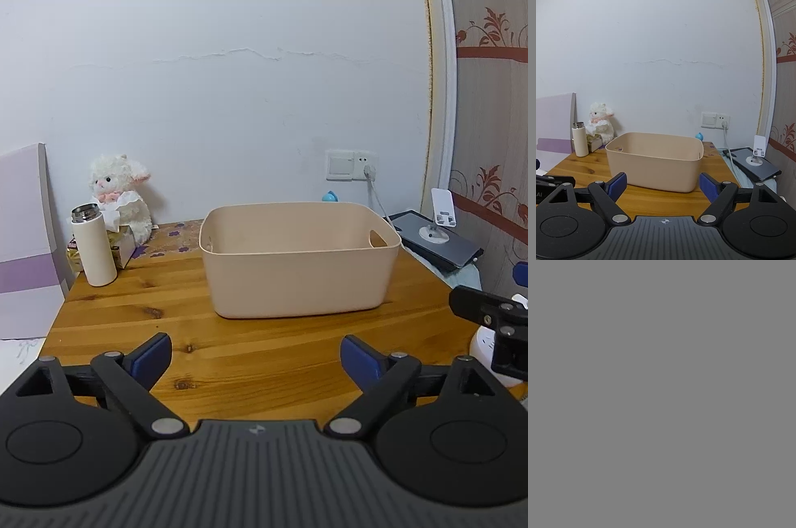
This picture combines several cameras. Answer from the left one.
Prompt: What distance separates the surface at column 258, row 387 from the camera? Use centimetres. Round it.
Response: 35

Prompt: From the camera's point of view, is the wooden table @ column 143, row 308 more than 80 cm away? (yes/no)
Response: no

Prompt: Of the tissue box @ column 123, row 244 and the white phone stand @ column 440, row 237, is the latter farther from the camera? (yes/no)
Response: yes

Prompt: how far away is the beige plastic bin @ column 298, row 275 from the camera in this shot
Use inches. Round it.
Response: 16

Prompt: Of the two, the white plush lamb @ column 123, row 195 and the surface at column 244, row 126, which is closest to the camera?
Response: white plush lamb @ column 123, row 195

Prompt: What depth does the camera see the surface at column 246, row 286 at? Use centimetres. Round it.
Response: 42

